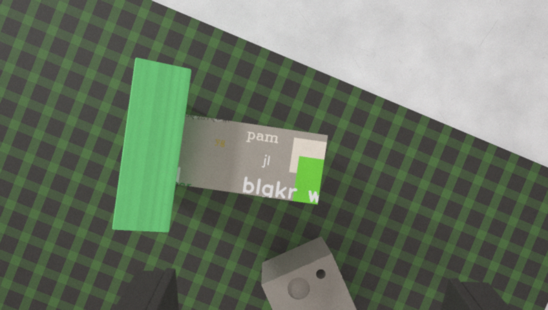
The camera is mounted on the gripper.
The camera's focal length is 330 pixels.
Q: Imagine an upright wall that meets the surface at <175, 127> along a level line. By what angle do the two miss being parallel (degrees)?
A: 72
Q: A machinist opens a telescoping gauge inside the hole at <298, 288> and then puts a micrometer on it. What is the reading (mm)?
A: 18
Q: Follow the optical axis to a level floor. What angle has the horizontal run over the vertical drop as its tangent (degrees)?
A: 2
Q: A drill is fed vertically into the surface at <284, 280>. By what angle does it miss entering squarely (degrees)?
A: 0
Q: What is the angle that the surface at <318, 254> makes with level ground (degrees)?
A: 90
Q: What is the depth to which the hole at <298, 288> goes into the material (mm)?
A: 3
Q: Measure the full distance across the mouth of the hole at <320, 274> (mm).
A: 8
